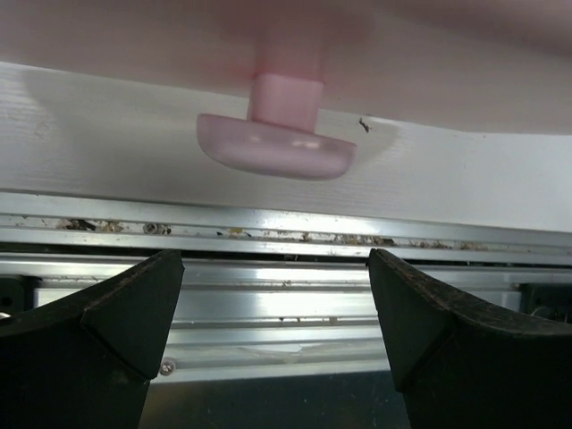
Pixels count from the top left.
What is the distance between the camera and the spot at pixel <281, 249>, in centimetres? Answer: approx. 26.9 centimetres
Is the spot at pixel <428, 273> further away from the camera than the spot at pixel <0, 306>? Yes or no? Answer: yes
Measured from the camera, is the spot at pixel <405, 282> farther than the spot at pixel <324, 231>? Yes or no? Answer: no
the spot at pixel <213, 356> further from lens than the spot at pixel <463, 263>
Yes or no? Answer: no
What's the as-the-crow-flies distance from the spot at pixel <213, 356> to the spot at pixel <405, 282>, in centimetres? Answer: approx. 19.8 centimetres
